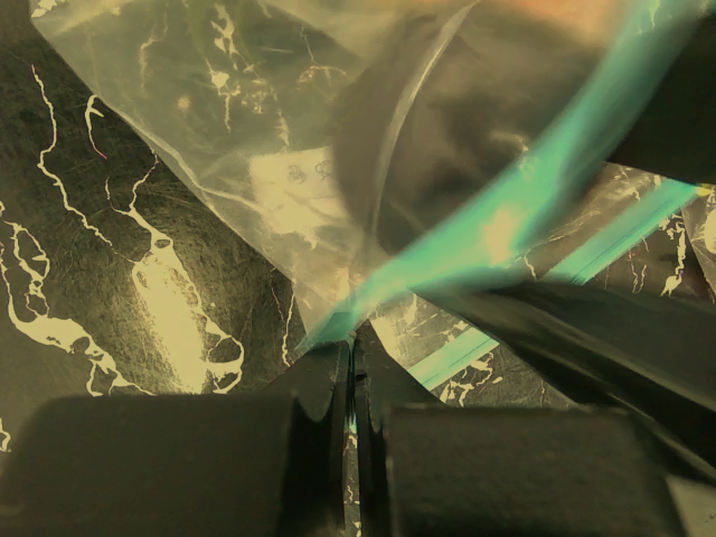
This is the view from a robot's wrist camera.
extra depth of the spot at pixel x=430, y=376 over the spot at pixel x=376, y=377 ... 156 mm
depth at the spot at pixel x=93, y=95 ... 192 mm
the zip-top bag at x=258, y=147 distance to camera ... 210 mm
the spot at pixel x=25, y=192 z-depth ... 191 mm
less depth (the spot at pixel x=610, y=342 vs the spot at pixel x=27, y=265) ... the spot at pixel x=610, y=342
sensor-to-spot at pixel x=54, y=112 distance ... 190 mm
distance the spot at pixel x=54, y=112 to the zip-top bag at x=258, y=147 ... 89 mm
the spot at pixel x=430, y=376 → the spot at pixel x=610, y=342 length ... 179 mm
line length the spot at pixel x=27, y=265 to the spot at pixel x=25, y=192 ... 33 mm
